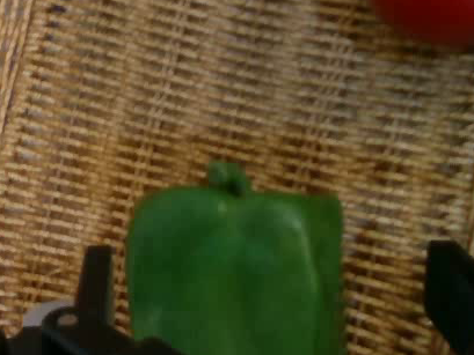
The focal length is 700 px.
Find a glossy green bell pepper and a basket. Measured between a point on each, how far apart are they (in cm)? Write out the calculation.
Glossy green bell pepper: pixel (233, 266), depth ~ 20.4 cm
Basket: pixel (39, 46), depth ~ 28.5 cm
Gap across the image ~ 10.1 cm
Depth gap = 28.5 - 20.4 = 8.1 cm
Distance = sqrt(gap across the image**2 + depth gap**2) = sqrt(10.1**2 + 8.1**2) = 12.9 cm
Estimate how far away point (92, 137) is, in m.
0.282
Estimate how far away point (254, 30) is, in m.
0.271
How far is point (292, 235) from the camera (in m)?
0.199
